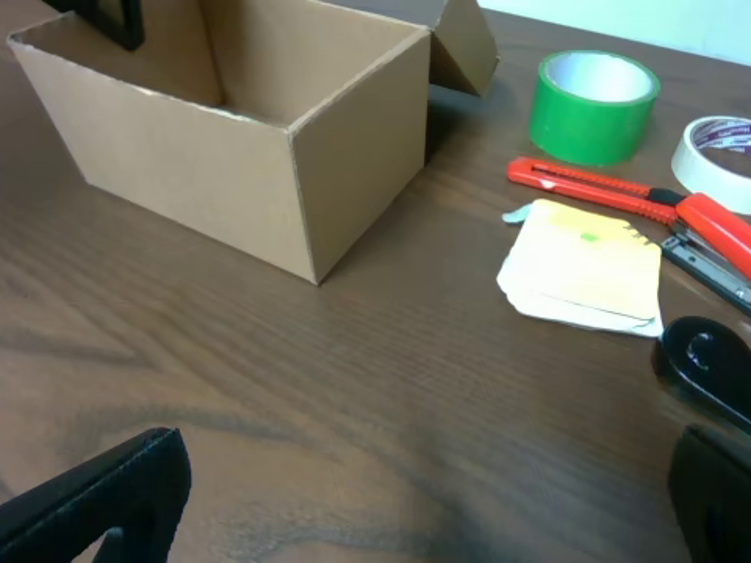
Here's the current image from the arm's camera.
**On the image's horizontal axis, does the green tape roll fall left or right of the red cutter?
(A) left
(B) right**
A

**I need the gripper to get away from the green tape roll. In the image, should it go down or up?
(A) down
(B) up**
A

